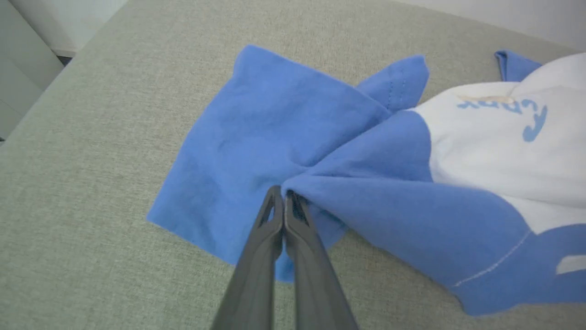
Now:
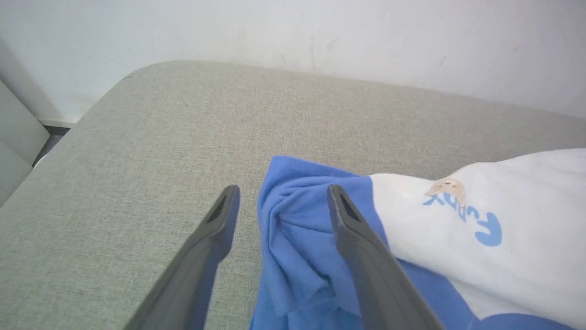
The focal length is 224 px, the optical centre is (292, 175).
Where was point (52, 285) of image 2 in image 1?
[92, 168]
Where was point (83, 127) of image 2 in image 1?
[106, 30]
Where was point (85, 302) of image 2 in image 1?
[128, 183]
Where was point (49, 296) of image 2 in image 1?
[90, 178]
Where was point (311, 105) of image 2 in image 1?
[351, 17]
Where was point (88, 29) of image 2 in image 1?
out of view
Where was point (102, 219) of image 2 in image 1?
[137, 112]
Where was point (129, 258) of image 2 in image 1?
[169, 147]
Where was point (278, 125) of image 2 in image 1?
[316, 33]
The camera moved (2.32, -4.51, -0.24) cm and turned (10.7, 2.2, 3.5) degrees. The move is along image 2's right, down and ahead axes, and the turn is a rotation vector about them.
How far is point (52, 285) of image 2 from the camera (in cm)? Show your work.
In image 1: (92, 168)
Lens distortion: too large to triangulate
Estimated depth ≈ 14.4 cm
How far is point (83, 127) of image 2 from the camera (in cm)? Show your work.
In image 1: (106, 30)
Lens distortion: too large to triangulate
Estimated depth ≈ 25.4 cm
